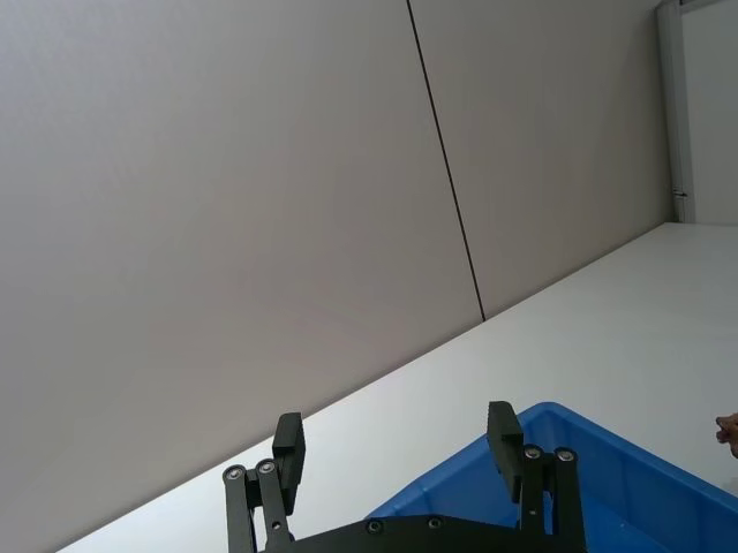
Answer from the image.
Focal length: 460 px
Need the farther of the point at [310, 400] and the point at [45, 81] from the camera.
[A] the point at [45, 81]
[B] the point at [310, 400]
B

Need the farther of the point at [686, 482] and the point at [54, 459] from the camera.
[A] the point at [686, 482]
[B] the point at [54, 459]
B

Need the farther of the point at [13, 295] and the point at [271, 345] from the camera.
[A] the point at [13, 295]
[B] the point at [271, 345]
B

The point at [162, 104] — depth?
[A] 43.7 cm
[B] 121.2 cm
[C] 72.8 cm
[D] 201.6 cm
A

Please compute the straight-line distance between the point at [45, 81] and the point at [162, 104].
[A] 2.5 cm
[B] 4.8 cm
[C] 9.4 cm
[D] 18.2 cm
C

